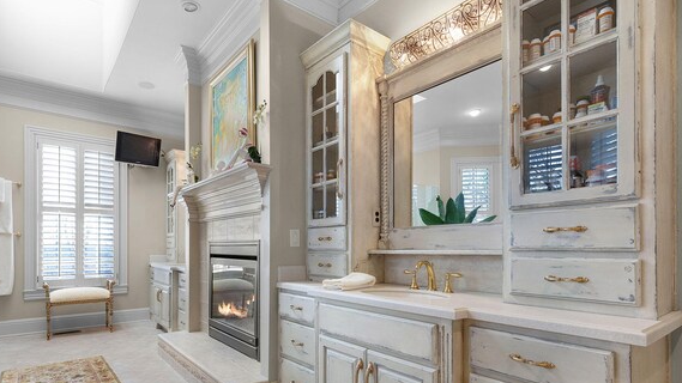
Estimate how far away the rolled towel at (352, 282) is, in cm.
205.9
